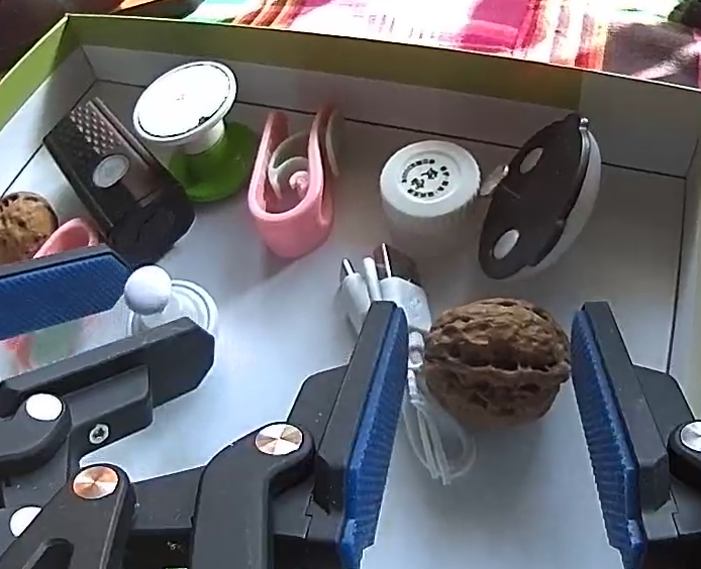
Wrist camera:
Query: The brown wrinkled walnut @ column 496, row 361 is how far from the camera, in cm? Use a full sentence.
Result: The distance from the camera to the brown wrinkled walnut @ column 496, row 361 is 12.4 cm.
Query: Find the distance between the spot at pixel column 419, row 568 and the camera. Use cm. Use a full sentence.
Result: Along the camera's viewing axis, the spot at pixel column 419, row 568 is 12.8 cm out.
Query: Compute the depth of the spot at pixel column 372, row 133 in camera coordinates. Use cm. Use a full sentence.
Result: The depth of the spot at pixel column 372, row 133 is 19.4 cm.
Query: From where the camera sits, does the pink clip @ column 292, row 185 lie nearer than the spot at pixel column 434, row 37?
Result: Yes.
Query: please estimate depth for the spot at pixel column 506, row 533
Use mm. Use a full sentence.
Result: Relative to the camera, the spot at pixel column 506, row 533 sits at a depth of 128 mm.
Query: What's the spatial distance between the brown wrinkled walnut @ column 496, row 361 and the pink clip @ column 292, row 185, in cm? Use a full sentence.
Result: Taking depth into account, the brown wrinkled walnut @ column 496, row 361 and the pink clip @ column 292, row 185 are 7.8 cm apart.
